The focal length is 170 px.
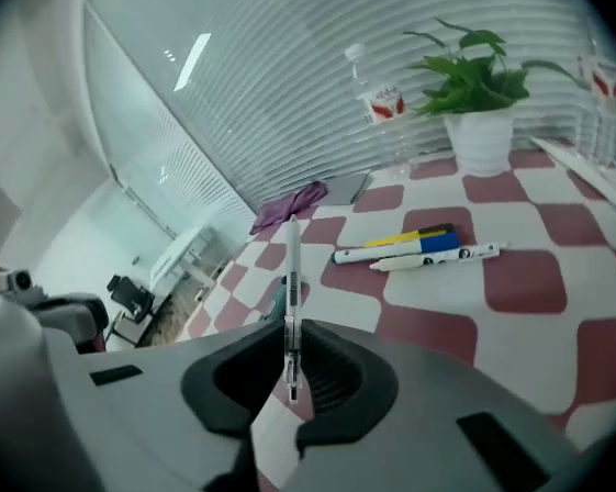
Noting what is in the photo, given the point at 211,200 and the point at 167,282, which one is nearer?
the point at 211,200

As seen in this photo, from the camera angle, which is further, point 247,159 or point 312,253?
point 247,159

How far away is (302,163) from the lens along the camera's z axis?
0.45 metres

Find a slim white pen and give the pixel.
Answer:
(293, 271)

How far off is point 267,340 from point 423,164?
0.36m

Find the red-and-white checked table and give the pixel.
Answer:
[539, 288]

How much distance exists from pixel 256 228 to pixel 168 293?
11.830ft

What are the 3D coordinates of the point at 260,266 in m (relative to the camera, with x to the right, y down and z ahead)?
(-0.094, 0.041, 0.323)

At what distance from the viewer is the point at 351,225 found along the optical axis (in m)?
0.26

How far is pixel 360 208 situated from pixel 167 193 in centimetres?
147.6

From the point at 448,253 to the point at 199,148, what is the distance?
781mm

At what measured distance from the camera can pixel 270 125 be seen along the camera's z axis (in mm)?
391

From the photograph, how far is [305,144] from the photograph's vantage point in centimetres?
40.2

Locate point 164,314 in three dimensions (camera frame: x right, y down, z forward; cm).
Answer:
(-266.3, 133.0, 235.9)

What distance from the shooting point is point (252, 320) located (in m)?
0.23

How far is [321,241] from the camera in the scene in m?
0.28

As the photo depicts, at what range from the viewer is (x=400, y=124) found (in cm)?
19.9

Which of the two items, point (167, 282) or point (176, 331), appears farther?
point (167, 282)

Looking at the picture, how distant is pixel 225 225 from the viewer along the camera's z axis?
3.312 feet
